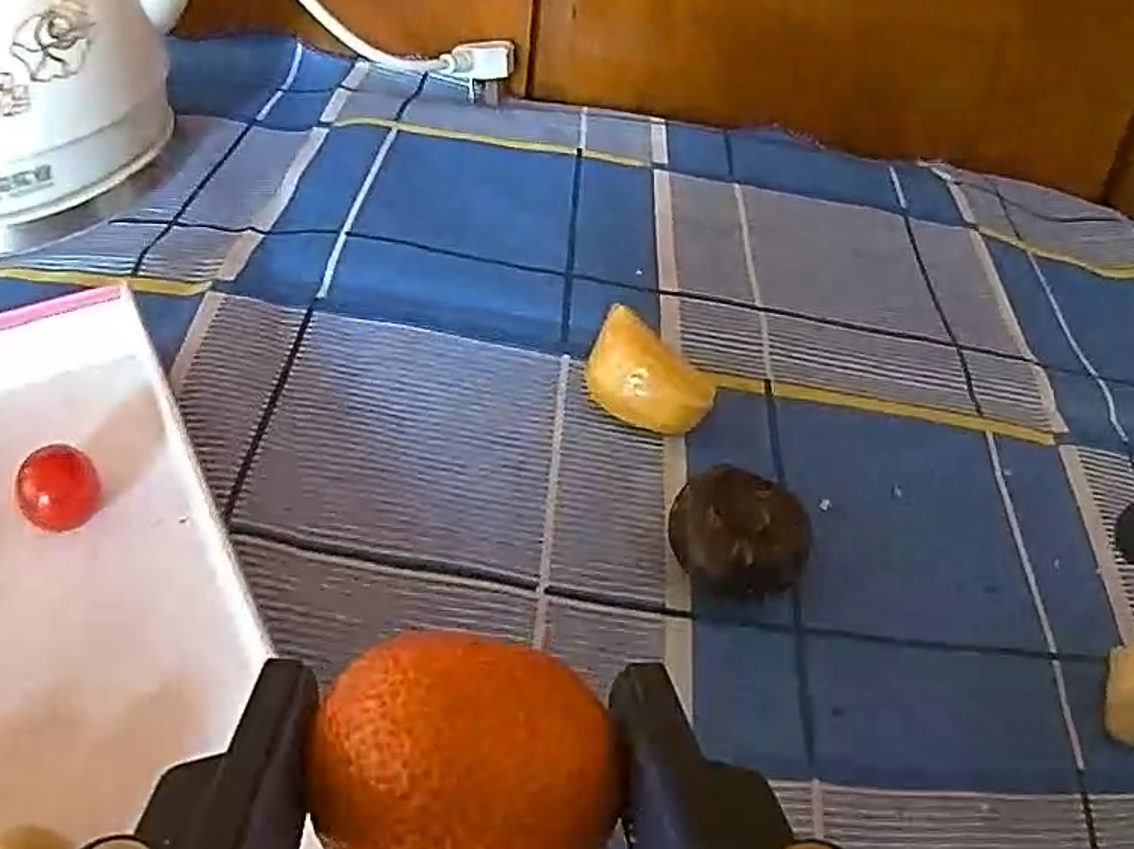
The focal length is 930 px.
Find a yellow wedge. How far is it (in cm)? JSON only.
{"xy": [645, 374], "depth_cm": 30.0}
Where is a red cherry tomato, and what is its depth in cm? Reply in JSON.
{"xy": [55, 488], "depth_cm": 24.8}
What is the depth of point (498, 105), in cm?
48.7
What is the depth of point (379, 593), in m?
0.26
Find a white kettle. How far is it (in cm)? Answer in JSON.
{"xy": [14, 53], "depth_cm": 31.5}
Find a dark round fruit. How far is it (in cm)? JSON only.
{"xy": [741, 533], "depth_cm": 25.4}
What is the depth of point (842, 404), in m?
0.33
